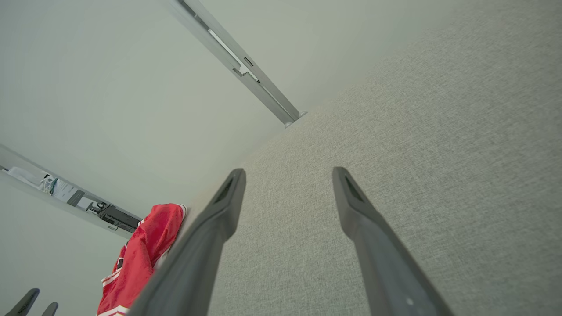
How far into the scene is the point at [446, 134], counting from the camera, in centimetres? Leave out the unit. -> 19.7
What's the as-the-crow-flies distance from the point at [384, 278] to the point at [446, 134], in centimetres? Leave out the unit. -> 19.1
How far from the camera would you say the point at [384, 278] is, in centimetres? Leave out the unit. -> 6.3
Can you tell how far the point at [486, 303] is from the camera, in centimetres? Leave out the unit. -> 12.2
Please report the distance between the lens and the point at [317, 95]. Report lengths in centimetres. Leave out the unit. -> 75.9
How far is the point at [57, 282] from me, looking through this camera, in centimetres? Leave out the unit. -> 71.9
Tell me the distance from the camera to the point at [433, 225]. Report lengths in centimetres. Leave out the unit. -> 16.3
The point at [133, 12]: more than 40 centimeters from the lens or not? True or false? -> true
